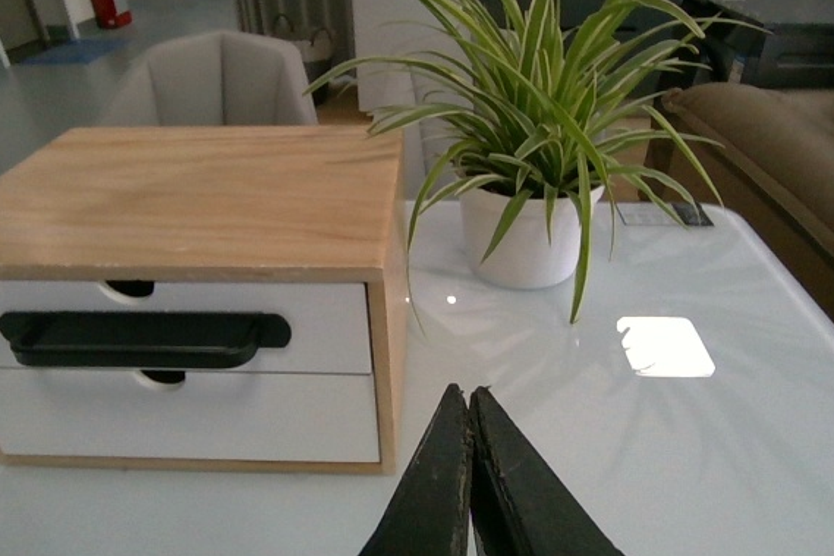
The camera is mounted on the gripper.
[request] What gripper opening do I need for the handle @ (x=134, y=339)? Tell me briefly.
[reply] About 3.7 cm, judging by the image.
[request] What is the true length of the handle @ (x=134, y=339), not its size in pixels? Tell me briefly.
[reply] 18.6 cm or so.
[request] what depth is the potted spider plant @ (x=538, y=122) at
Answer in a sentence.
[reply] I'd say 61.3 cm.
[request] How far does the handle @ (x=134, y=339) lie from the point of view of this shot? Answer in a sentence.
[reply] The handle @ (x=134, y=339) sits about 38.5 cm away.
